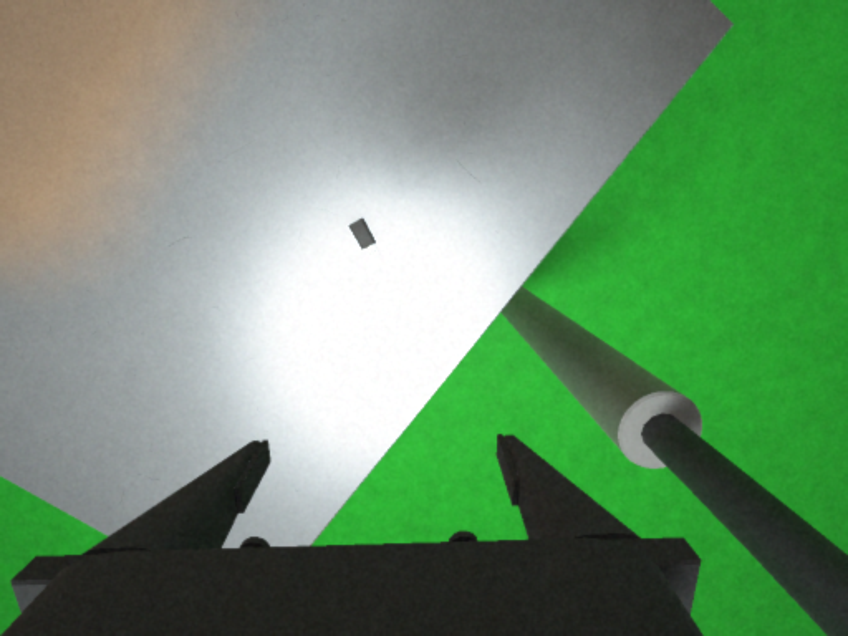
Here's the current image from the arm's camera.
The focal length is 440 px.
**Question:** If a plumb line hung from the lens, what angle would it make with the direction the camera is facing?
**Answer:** 13°

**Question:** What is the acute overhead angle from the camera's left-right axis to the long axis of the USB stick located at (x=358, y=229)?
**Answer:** 62°

